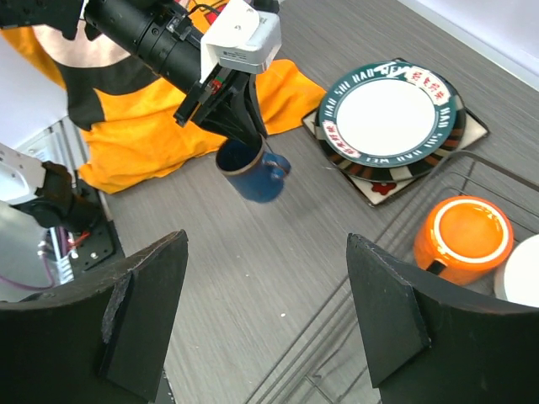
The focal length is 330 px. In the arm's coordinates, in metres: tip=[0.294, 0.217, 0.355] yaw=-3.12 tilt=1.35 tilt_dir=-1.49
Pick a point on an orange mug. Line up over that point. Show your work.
Orange mug: pixel (465, 237)
Going straight down, the gripper lands at: (326, 326)
Offset right in the picture ≈ 0.158 m
Offset up in the picture ≈ 0.071 m
Picture right, in the arm's axes = (cos(yaw), sin(yaw)) = (cos(-3.12), sin(-3.12)) = (-1.000, -0.022)
Picture up, in the arm's axes = (-sin(yaw), cos(yaw)) = (0.022, -1.000)
Move = offset right × picture right + offset up × picture up = 0.158 × (-1.000, -0.022) + 0.071 × (0.022, -1.000) = (-0.156, -0.074) m
Goal = tip + move = (0.294, 0.217) + (-0.156, -0.074) = (0.138, 0.143) m
Distance to move = √((-0.156)² + (-0.074)²) = 0.173 m
Lined up before the move (within 0.02 m)? 0.173 ≥ 0.02, so no
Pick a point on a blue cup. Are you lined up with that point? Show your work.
Blue cup: pixel (257, 172)
Going straight down, the gripper lands at: (326, 326)
Offset right in the picture ≈ -0.052 m
Offset up in the picture ≈ 0.141 m
Picture right, in the arm's axes = (cos(yaw), sin(yaw)) = (cos(-3.12), sin(-3.12)) = (-1.000, -0.022)
Picture up, in the arm's axes = (-sin(yaw), cos(yaw)) = (0.022, -1.000)
Move = offset right × picture right + offset up × picture up = -0.052 × (-1.000, -0.022) + 0.141 × (0.022, -1.000) = (0.055, -0.140) m
Goal = tip + move = (0.294, 0.217) + (0.055, -0.140) = (0.349, 0.077) m
Distance to move = √(0.055² + (-0.140)²) = 0.150 m
Lined up (within 0.02 m)? 0.150 ≥ 0.02, so no
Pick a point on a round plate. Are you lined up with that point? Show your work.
Round plate: pixel (388, 114)
Going straight down, the gripper lands at: (326, 326)
Offset right in the picture ≈ 0.122 m
Offset up in the picture ≈ 0.312 m
Picture right, in the arm's axes = (cos(yaw), sin(yaw)) = (cos(-3.12), sin(-3.12)) = (-1.000, -0.022)
Picture up, in the arm's axes = (-sin(yaw), cos(yaw)) = (0.022, -1.000)
Move = offset right × picture right + offset up × picture up = 0.122 × (-1.000, -0.022) + 0.312 × (0.022, -1.000) = (-0.115, -0.315) m
Goal = tip + move = (0.294, 0.217) + (-0.115, -0.315) = (0.179, -0.098) m
Distance to move = √((-0.115)² + (-0.315)²) = 0.335 m
Lined up (within 0.02 m)? 0.335 ≥ 0.02, so no
